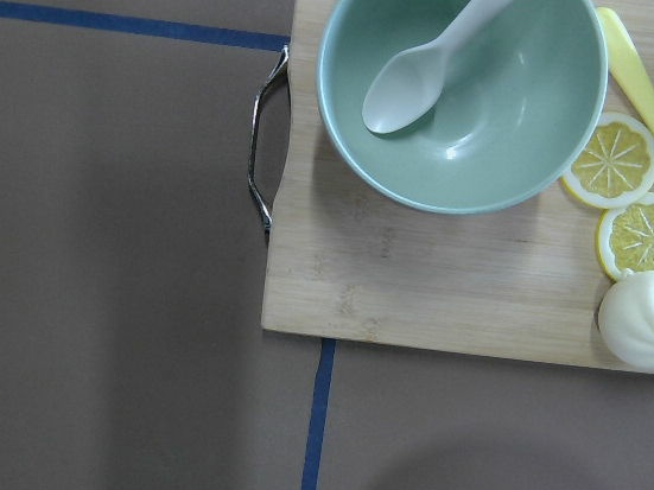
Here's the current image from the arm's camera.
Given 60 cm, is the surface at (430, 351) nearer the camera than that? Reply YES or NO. YES.
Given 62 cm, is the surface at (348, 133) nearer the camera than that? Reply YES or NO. YES.
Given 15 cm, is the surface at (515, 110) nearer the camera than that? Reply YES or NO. NO.
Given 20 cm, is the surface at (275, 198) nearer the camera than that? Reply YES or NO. NO.
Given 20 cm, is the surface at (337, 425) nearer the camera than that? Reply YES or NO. NO.
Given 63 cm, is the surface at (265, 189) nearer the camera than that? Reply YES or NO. YES.
